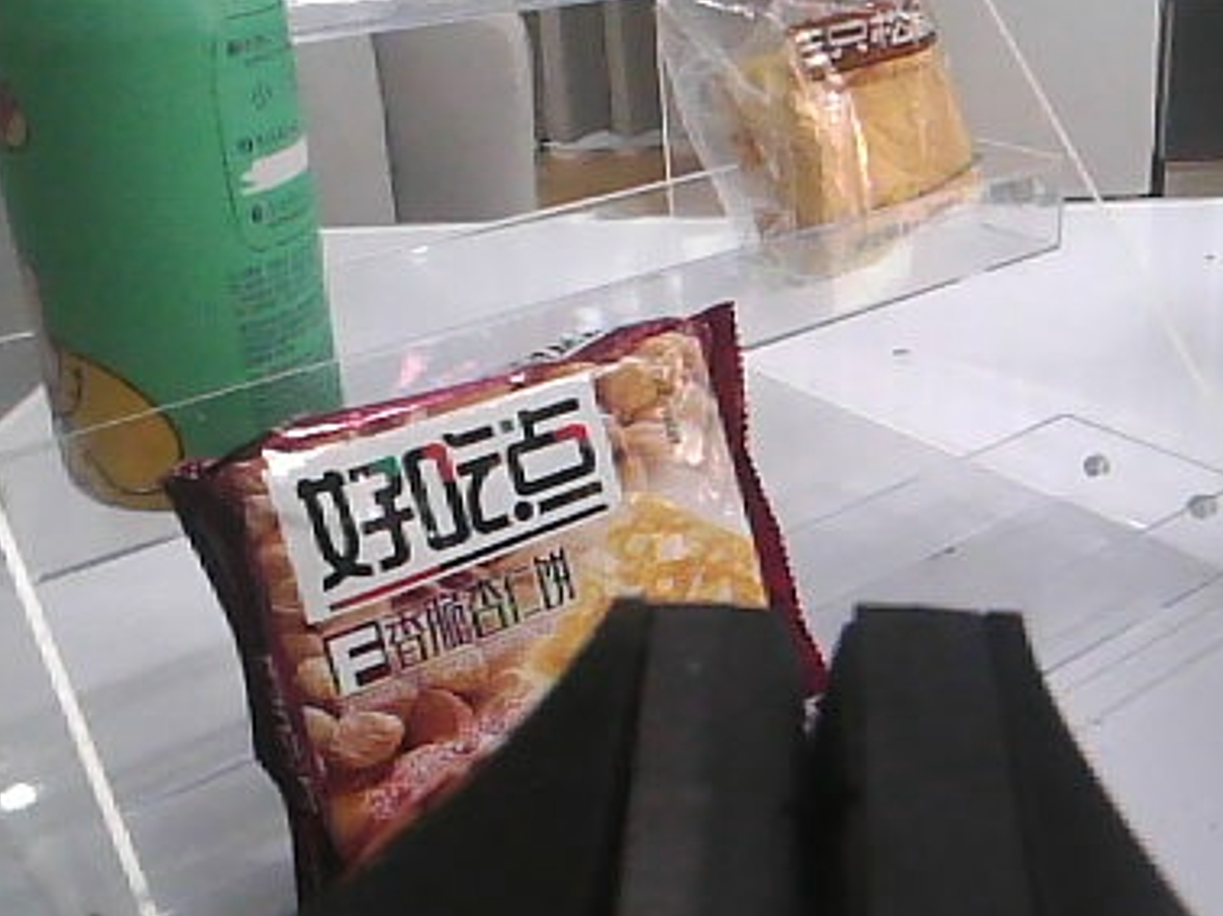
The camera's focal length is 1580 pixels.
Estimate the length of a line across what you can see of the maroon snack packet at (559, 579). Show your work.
True span ≈ 13.7 cm
Opposite edges: (248, 678), (772, 513)
Span in pixels = √((772 − 248)² + (678 − 513)²) = 549 px
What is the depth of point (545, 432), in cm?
36.8
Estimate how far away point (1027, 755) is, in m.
0.095
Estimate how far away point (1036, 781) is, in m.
0.093
